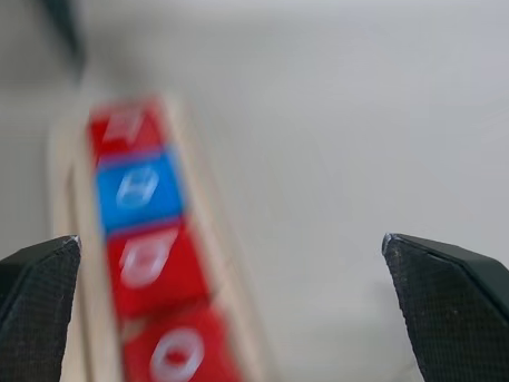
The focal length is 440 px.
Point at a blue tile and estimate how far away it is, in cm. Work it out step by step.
Position in the image: (137, 189)
Edges: (99, 201), (178, 182)
Size in pixels = √((178 - 99)² + (201 - 182)²) = 81 px
True size ≈ 3.0 cm
Distance = focal length · true size / size in pixels = 440 · 3.0 / 81 = 16.3 cm
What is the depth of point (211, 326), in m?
0.131
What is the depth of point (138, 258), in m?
0.147
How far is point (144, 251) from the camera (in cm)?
14.8
